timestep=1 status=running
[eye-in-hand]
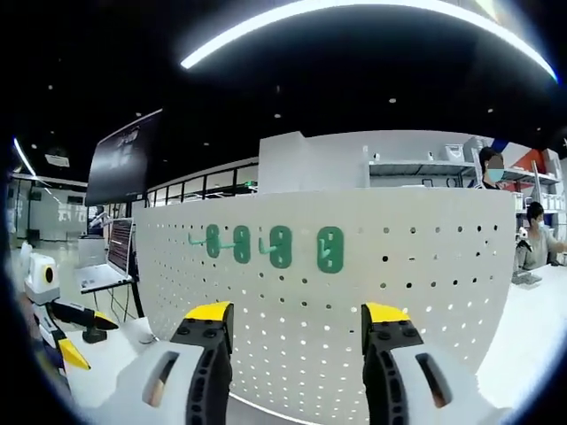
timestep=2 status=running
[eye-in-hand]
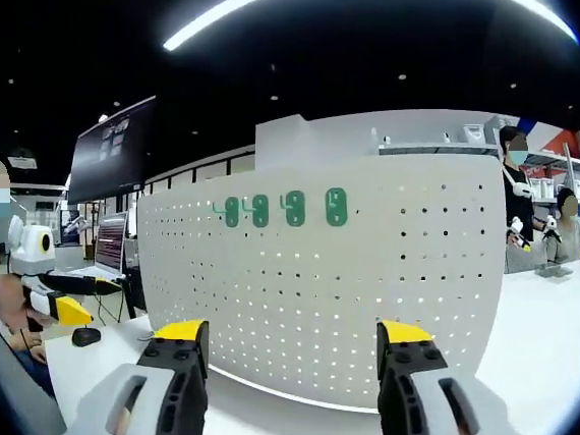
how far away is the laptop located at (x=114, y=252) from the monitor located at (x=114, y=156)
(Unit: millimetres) 376
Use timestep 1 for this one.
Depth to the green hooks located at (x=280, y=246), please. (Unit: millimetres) 194
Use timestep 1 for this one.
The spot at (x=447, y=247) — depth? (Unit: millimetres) 129
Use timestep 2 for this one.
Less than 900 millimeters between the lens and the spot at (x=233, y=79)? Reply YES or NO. NO
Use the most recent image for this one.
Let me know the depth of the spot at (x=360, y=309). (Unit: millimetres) 234
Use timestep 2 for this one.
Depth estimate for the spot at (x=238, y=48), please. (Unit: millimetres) 1750
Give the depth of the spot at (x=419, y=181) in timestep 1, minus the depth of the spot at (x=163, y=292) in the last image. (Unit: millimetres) 1735
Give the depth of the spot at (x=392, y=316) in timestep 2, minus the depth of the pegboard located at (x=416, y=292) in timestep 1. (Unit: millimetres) 79
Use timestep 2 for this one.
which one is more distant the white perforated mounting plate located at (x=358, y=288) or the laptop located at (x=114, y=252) laptop
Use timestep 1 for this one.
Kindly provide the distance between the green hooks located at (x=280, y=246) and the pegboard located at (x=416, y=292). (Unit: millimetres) 147
